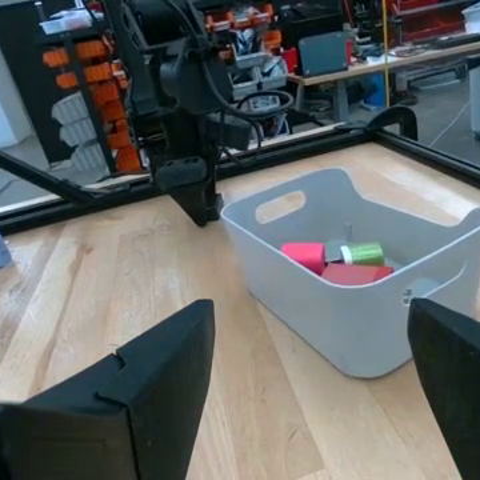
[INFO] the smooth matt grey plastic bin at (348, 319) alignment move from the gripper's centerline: 3.7 cm to the right, 7.8 cm down
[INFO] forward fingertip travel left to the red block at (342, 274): 23.0 cm
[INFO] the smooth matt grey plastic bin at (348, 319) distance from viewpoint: 25.9 cm
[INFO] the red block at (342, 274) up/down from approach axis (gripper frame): 9.3 cm down
